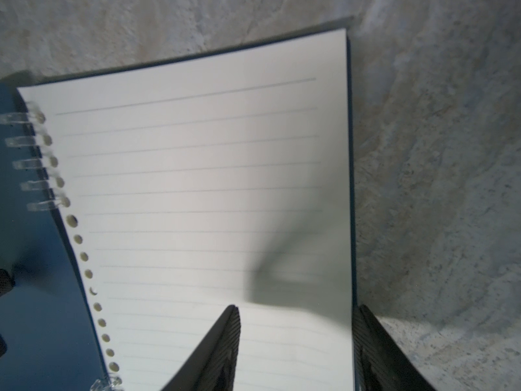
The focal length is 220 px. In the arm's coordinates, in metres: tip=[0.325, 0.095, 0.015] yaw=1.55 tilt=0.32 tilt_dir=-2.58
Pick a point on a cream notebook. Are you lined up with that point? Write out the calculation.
Cream notebook: pixel (200, 151)
Going straight down, the gripper lands at: (296, 297)
Offset right in the picture ≈ -0.042 m
Offset up in the picture ≈ 0.066 m
Picture right, in the arm's axes = (cos(yaw), sin(yaw)) = (cos(1.55), sin(1.55)) = (0.021, 1.000)
Picture up, in the arm's axes = (-sin(yaw), cos(yaw)) = (-1.000, 0.021)
Move = offset right × picture right + offset up × picture up = -0.042 × (0.021, 1.000) + 0.066 × (-1.000, 0.021) = (-0.067, -0.041) m
Goal = tip + move = (0.325, 0.095) + (-0.067, -0.041) = (0.258, 0.054) m
Distance to move = √((-0.067)² + (-0.041)²) = 0.079 m
Lined up (within 0.02 m)? 0.079 ≥ 0.02, so no
